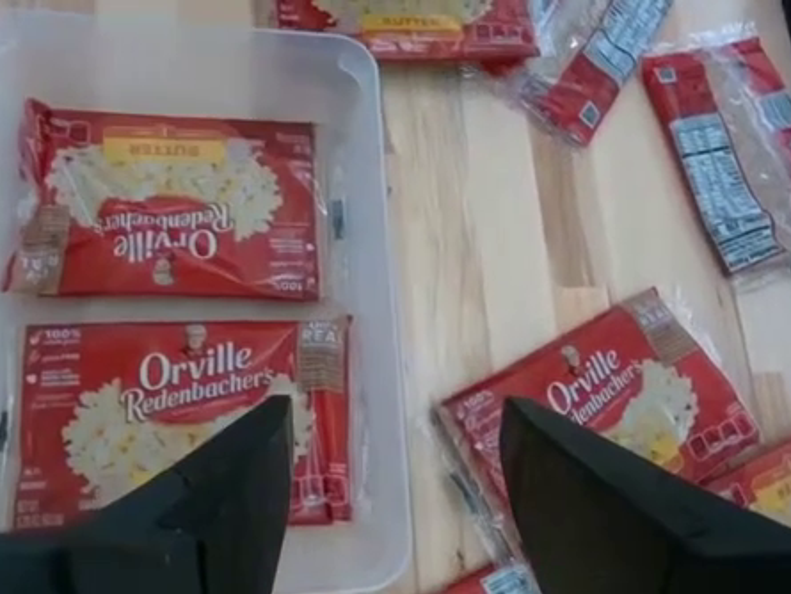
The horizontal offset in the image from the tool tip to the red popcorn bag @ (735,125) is 24.7 centimetres to the right.
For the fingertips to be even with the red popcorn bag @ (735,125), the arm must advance 30.0 centimetres.
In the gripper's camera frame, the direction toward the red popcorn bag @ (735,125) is up.
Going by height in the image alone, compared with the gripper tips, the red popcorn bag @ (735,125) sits higher.
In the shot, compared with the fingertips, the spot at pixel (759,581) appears lower.
